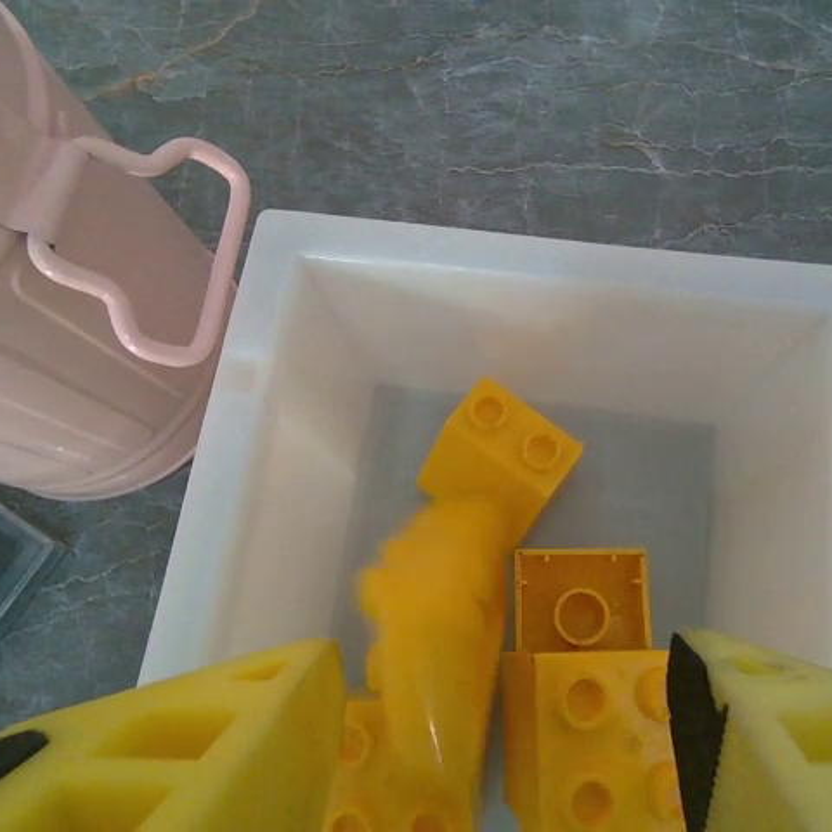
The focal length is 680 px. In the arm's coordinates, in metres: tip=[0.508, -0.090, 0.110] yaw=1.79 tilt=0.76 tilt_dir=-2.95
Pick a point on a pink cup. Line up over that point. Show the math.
Pink cup: at (49, 330)
Spot straight below the gripper: (497, 656)
Gap right in the picture ≈ -0.087 m
Gap up in the picture ≈ 0.061 m
Picture right, in the arm's axes = (cos(yaw), sin(yaw)) = (cos(1.79), sin(1.79)) = (-0.217, 0.976)
Picture up, in the arm's axes = (-sin(yaw), cos(yaw)) = (-0.976, -0.217)
Move = gap right × picture right + gap up × picture up = -0.087 × (-0.217, 0.976) + 0.061 × (-0.976, -0.217) = (-0.041, -0.098) m
New position = tip + move = (0.508, -0.090) + (-0.041, -0.098) = (0.467, -0.188) m
Length of the move = √((-0.041)² + (-0.098)²) = 0.106 m
Lined up before the move (within 0.02 m)? 0.106 ≥ 0.02, so no
